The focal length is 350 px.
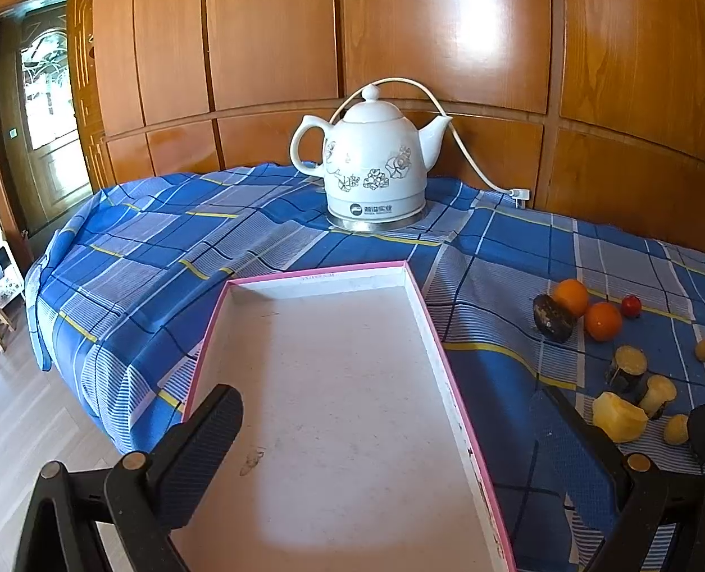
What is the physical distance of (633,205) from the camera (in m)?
0.435

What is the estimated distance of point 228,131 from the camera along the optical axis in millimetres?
765

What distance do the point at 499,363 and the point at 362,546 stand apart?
16.6 centimetres

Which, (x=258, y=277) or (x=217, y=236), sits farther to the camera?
(x=217, y=236)

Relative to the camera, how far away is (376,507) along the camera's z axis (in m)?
0.177

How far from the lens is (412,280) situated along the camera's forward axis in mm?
314

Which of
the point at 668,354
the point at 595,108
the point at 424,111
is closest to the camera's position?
the point at 668,354

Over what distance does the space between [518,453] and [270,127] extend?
2.491 ft

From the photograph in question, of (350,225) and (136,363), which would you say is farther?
(350,225)

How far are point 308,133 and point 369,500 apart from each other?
2.245 ft

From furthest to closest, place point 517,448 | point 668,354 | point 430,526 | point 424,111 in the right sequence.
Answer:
point 424,111 → point 668,354 → point 517,448 → point 430,526

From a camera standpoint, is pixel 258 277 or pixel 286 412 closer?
pixel 286 412

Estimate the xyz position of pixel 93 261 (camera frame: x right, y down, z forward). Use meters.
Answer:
(-0.476, -0.044, 0.499)

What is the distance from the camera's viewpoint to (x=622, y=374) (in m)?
0.212

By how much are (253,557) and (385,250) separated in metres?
0.355

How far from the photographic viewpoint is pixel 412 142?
42.6 centimetres

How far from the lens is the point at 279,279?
1.127ft

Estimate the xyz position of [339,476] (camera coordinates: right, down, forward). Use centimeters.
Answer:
(-1.1, 12.2, 19.7)

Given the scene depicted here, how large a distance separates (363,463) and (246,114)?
772 millimetres

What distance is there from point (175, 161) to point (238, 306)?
82.1 centimetres

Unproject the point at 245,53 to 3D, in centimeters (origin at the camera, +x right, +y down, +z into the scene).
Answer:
(-25.3, -51.8, 62.0)

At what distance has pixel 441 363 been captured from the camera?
23.5cm

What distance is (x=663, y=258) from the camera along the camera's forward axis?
0.372m
